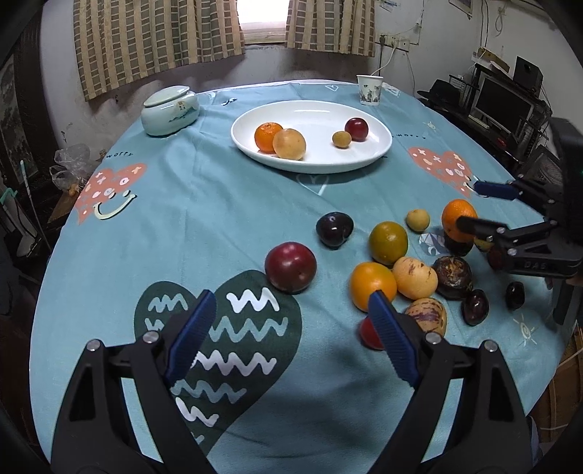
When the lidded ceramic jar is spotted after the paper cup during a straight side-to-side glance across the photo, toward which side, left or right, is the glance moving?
left

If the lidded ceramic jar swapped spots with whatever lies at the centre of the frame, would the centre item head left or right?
left

